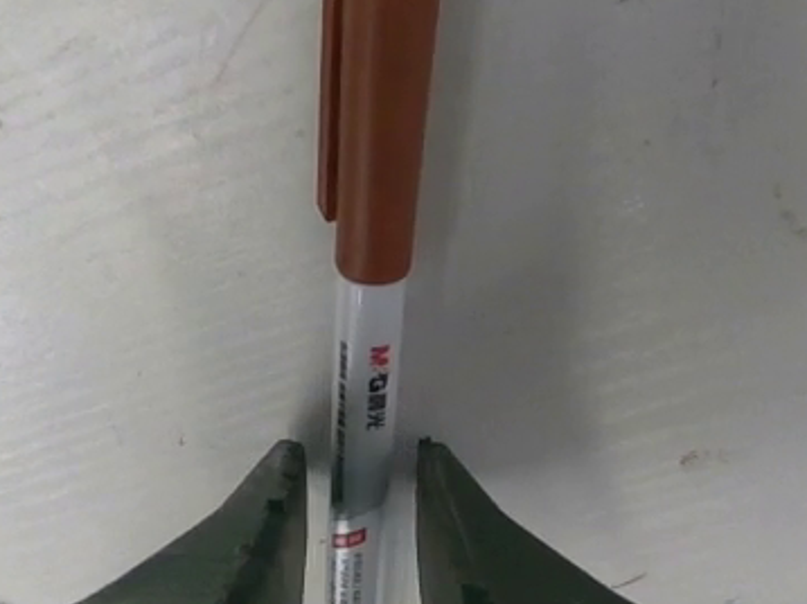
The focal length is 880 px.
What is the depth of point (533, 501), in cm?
15.4
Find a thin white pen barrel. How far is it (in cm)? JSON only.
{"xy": [370, 309], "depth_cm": 12.8}
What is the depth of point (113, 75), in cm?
12.0
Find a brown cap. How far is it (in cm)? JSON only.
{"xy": [379, 16], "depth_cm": 10.5}
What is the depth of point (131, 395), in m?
0.148
